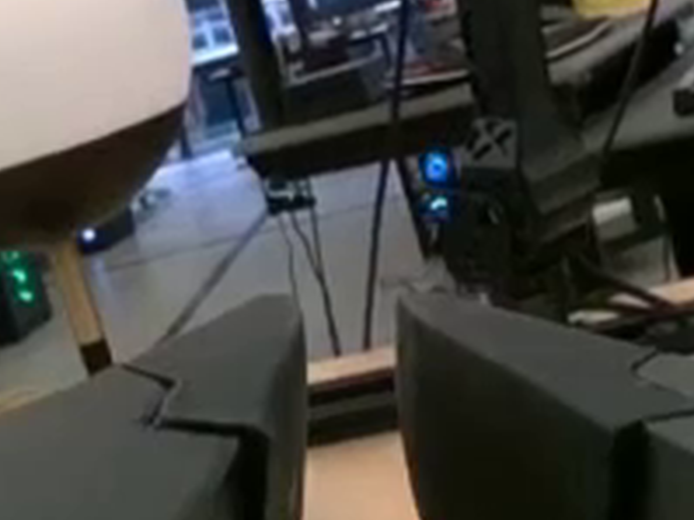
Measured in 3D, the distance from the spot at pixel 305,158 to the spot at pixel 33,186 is 91.8 cm.
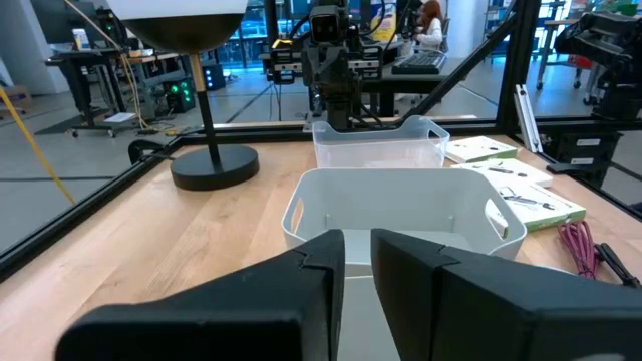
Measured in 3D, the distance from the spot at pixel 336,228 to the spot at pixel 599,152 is 70.9 cm.
